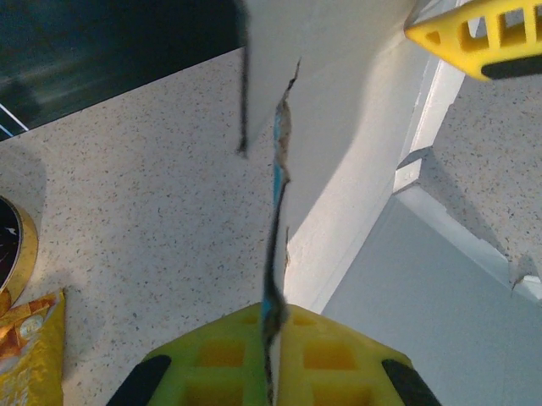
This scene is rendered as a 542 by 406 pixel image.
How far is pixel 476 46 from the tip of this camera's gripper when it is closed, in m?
0.116

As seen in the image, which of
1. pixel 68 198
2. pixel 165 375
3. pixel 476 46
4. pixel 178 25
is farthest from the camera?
pixel 178 25

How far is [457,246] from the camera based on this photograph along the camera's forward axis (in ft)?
1.004

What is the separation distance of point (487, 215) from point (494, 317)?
95 mm

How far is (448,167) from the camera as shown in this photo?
340mm

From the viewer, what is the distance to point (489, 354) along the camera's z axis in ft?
0.866

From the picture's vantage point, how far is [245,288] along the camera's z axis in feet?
0.974

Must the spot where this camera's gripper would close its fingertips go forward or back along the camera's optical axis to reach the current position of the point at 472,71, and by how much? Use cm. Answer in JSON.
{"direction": "forward", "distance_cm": 2.6}

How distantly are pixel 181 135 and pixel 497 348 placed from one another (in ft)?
1.196

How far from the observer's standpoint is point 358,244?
301 millimetres

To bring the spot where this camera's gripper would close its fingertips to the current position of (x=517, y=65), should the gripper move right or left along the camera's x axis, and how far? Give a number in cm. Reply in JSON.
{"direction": "right", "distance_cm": 7.9}

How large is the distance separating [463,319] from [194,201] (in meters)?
0.270

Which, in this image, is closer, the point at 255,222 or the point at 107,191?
the point at 255,222

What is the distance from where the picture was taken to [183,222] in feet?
1.080

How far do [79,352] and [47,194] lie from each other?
0.570 ft

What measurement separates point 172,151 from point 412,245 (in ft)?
0.881

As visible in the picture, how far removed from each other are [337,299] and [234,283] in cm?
9.4

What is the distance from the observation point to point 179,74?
42.1 centimetres

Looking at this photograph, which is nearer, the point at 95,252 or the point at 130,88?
the point at 95,252

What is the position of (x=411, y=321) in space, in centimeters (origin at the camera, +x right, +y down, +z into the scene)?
(12.1, 10.3, 28.2)

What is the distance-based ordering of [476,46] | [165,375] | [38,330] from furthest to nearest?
[38,330] → [476,46] → [165,375]

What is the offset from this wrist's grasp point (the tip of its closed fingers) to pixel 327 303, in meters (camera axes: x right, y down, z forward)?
(0.048, 0.055, 0.197)

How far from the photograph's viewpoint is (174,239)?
322 millimetres

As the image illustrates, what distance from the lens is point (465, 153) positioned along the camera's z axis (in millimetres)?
346

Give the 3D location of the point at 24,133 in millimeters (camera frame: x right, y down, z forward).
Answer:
(-297, -83, 392)

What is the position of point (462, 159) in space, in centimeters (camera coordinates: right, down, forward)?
(20.1, -4.5, 34.3)

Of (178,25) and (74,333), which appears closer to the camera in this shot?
(74,333)
